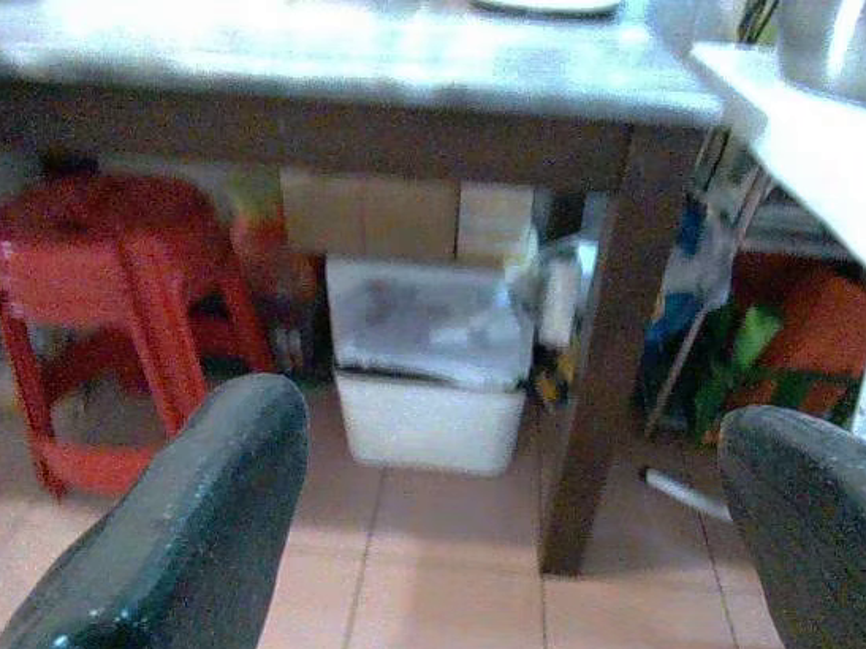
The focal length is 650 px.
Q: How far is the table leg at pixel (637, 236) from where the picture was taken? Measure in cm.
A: ~62.3 centimetres
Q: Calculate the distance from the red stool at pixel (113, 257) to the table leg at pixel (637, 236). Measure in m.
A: ~0.647 metres
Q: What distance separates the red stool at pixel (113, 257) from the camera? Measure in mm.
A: ~817 millimetres
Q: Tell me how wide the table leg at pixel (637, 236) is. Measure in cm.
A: ~6.5 centimetres
